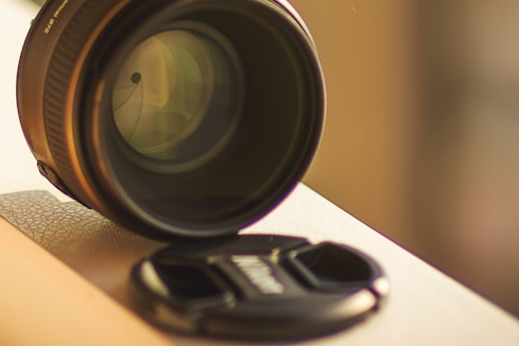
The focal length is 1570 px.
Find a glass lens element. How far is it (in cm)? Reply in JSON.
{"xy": [174, 96], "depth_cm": 39.5}
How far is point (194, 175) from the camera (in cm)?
39.4
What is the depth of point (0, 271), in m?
0.398
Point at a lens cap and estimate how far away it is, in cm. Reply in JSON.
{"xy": [256, 287], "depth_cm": 35.2}
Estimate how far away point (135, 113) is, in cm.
38.9
